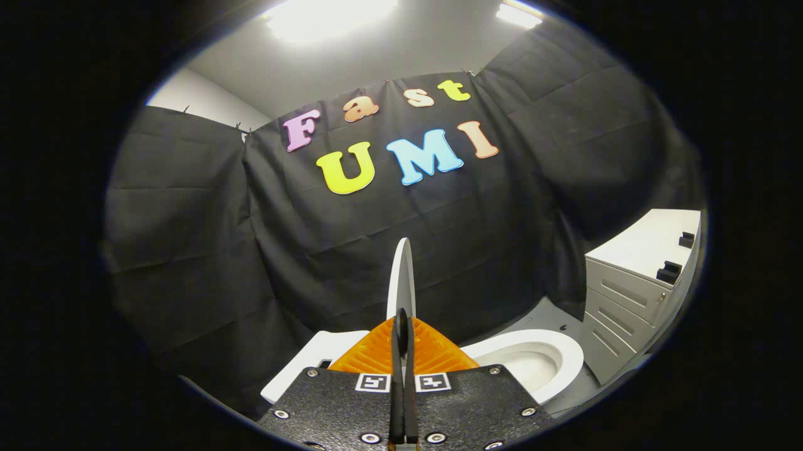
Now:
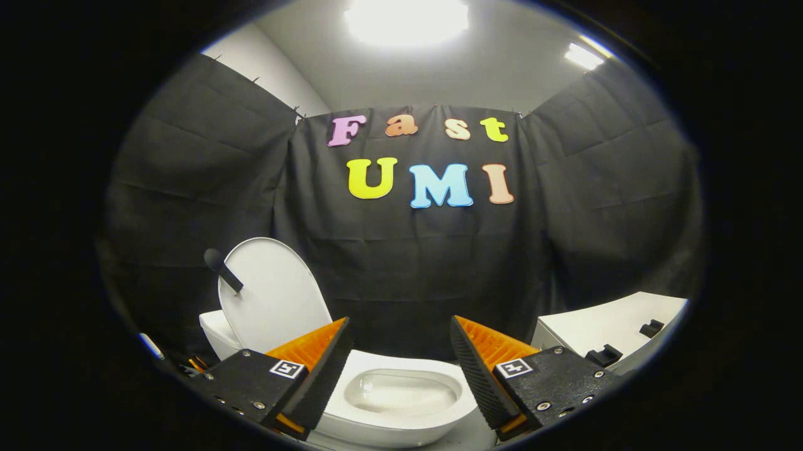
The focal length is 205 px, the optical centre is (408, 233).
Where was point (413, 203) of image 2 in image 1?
[404, 180]
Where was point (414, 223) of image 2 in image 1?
[413, 201]
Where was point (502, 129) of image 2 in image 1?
[461, 88]
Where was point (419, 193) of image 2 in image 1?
[406, 169]
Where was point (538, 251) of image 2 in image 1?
[541, 195]
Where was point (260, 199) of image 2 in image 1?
[240, 231]
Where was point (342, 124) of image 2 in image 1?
[295, 125]
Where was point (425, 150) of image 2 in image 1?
[394, 125]
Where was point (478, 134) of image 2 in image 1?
[440, 98]
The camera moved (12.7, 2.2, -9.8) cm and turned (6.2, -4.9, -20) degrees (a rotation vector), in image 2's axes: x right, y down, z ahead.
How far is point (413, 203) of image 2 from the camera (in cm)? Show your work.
In image 1: (404, 180)
Lens distortion: too large to triangulate
Depth by eye ≈ 121.0 cm
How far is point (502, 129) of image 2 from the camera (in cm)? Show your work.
In image 1: (461, 88)
Lens distortion: too large to triangulate
Depth by eye ≈ 128.4 cm
